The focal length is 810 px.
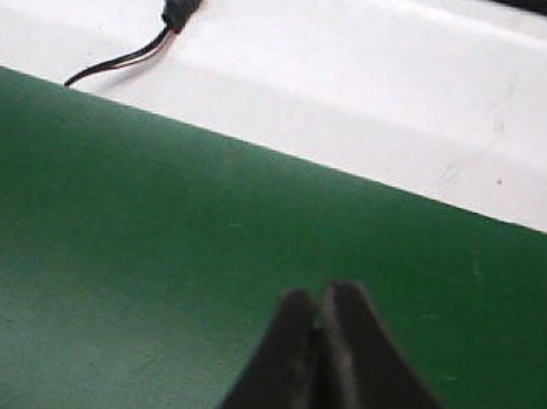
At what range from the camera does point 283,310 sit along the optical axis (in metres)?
0.11

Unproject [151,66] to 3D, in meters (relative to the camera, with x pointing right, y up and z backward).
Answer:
(-0.065, 0.074, -0.434)

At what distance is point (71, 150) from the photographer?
33.7cm

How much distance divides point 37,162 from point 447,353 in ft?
0.58

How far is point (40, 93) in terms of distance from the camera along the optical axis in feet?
1.15

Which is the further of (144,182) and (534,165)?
(534,165)

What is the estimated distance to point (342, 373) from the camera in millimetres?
90

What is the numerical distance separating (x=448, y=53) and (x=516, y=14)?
5.1 cm

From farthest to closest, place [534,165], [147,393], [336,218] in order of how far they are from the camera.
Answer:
1. [534,165]
2. [336,218]
3. [147,393]

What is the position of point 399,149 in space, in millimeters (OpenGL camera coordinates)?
(64, 28, -409)

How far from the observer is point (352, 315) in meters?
0.10

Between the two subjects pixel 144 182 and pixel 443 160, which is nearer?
pixel 144 182

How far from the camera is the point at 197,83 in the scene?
42.9 cm

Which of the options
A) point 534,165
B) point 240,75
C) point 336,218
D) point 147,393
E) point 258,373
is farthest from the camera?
point 240,75

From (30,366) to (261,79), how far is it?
0.20 metres

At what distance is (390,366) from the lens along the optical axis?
0.09 metres

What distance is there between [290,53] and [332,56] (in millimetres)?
24

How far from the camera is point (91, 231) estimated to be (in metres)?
0.32

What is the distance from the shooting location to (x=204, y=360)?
0.985ft

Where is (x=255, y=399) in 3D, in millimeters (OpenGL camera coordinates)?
(-2, -20, -85)

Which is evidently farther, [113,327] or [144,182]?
[144,182]

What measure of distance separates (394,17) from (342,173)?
157 millimetres

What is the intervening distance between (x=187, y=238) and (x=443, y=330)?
0.340 ft
